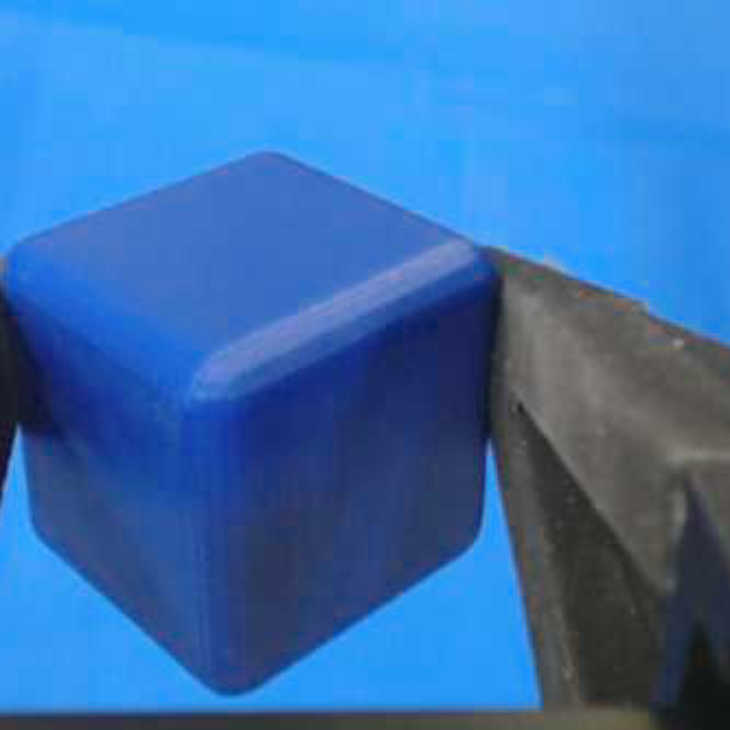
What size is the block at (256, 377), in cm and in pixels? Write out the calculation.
Real size ≈ 5.3 cm
Edge pixels: (185, 181), (347, 628)
Size in pixels = sqrt((347 - 185)^2 + (628 - 181)^2) = 475 px
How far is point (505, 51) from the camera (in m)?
0.55
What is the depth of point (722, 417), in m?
0.10
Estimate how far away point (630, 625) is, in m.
0.12
